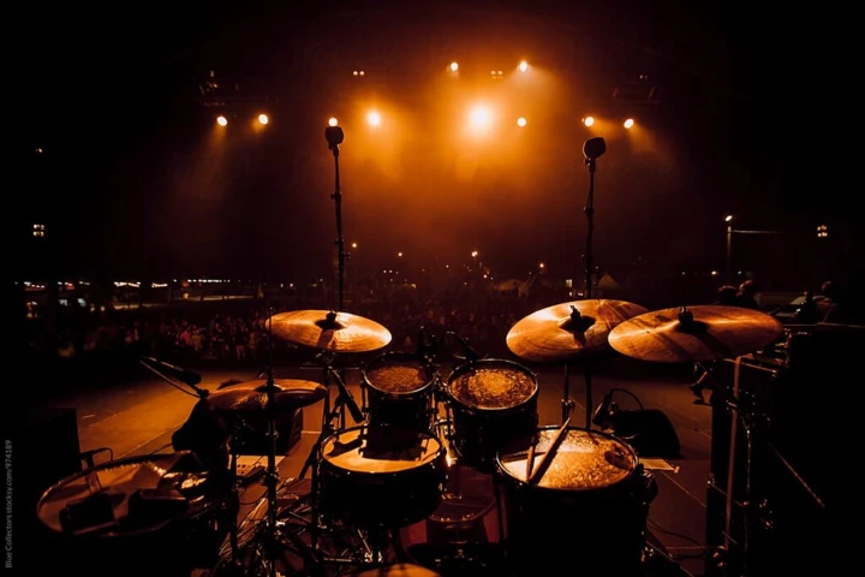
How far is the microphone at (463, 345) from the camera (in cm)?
314.0
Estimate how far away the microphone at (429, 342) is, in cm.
346.1
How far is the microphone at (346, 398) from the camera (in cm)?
258.8
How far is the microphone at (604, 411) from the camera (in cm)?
275.6
